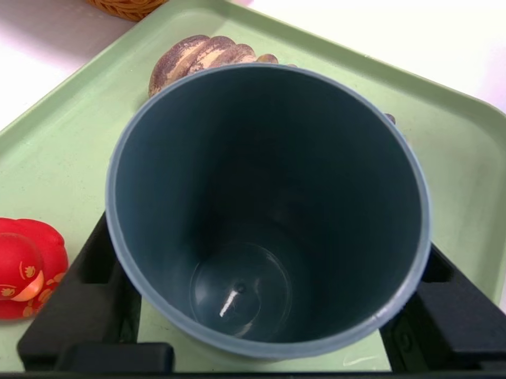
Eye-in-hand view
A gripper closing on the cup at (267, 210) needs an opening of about 6.9 cm.
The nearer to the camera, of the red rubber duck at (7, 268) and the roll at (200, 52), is the red rubber duck.
